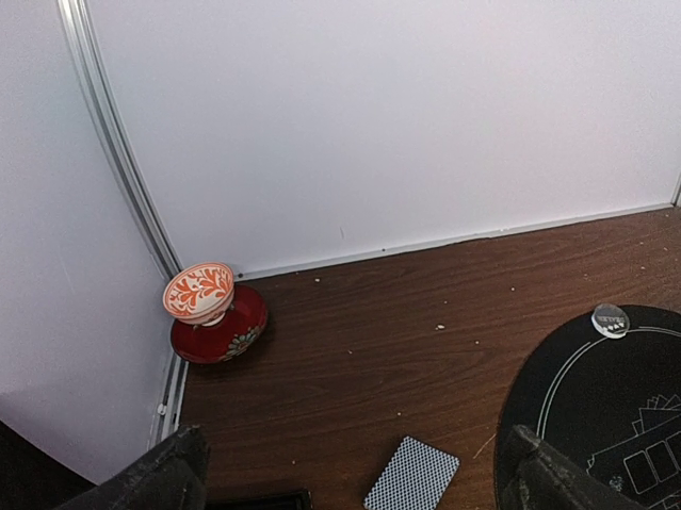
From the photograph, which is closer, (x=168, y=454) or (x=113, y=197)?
(x=168, y=454)

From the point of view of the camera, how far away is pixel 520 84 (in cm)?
47.5

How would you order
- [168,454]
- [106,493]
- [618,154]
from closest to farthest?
1. [106,493]
2. [168,454]
3. [618,154]

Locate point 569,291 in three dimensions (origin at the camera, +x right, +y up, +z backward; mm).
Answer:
(355, -54, -477)

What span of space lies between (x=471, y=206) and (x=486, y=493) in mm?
462

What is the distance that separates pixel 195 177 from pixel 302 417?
0.387 m

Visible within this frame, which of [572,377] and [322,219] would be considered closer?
[572,377]

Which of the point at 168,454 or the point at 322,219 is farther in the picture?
the point at 322,219

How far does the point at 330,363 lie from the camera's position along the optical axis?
1.461 feet

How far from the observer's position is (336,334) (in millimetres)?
483

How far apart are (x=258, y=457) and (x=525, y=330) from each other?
376 mm

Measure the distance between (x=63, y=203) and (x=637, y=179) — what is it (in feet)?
3.346

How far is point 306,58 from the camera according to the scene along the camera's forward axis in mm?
442

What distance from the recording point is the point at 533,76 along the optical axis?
0.466 metres

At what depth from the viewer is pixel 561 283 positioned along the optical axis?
49.3 cm

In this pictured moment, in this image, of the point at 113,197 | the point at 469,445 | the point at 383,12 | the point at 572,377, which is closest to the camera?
the point at 469,445

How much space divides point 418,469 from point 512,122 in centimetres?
51.7

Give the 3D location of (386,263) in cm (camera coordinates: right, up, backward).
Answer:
(7.6, -1.4, -59.0)

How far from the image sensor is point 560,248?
559mm

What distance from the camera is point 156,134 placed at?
0.477 m

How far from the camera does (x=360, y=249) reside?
63.2cm

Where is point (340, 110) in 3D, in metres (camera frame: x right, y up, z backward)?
(-0.001, 0.209, -0.490)

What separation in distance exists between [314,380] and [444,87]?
448 millimetres
